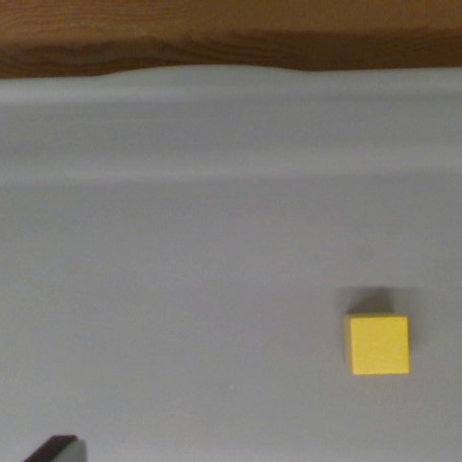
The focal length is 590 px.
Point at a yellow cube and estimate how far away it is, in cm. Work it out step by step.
Position in the image: (378, 344)
Opposite edges: (346, 344), (408, 344)
Size in pixels = 408 - 346 = 62 px
Real size ~ 4.7 cm
Distance from the camera = focal length * real size / size in pixels = 590 * 4.7 / 62 = 44.7 cm
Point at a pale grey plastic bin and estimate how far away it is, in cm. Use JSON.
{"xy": [256, 126], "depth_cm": 49.0}
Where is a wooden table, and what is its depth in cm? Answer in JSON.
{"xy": [160, 34], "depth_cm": 50.1}
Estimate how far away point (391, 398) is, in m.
0.490
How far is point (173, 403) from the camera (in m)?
0.486
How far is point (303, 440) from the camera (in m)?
0.487
